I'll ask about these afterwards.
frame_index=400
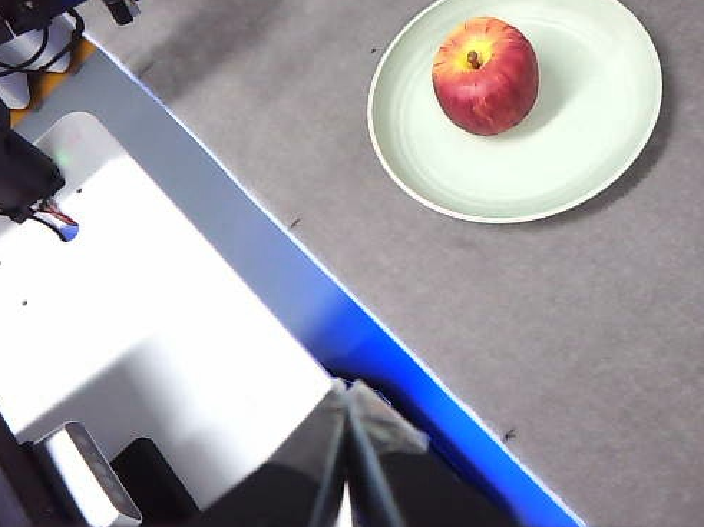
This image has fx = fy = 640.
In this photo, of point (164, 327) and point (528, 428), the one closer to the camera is point (528, 428).
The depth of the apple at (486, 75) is 0.41 m.
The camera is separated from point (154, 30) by 0.60 m.
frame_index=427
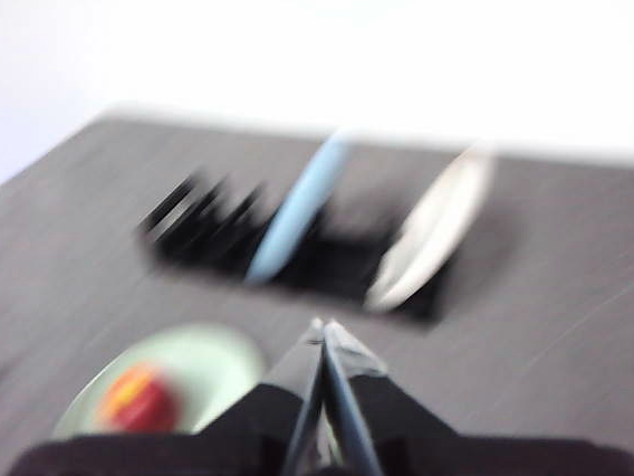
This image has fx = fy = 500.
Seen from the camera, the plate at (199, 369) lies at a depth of 0.56 m.
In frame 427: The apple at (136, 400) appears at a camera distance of 0.47 m.
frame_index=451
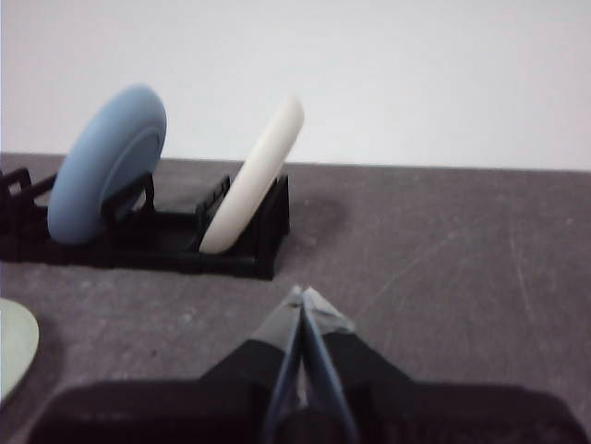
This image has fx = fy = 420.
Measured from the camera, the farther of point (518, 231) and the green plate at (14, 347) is point (518, 231).
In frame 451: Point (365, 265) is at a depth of 0.47 m.
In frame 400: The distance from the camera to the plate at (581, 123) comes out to 0.46 m.
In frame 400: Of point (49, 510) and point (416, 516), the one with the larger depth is point (49, 510).
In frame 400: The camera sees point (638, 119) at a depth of 0.44 m.
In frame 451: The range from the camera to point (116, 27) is 0.72 m.
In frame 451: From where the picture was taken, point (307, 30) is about 0.70 m away.
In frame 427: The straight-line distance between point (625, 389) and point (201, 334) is 0.45 m.
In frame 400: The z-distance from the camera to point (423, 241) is 0.46 m.
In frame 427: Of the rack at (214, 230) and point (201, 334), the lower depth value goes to point (201, 334).
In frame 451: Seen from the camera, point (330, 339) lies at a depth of 0.10 m.
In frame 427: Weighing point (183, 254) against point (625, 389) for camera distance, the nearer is point (625, 389).
